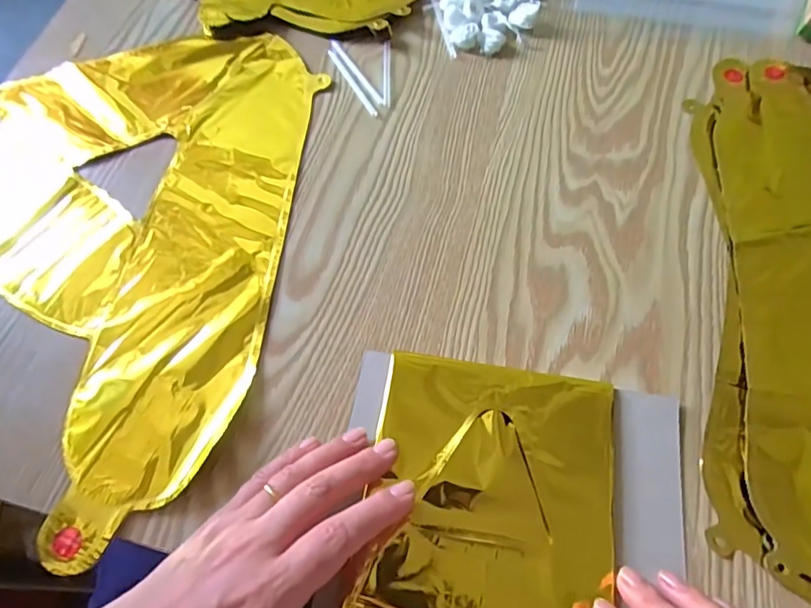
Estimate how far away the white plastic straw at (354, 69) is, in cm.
43.1
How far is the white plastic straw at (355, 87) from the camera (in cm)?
42.7
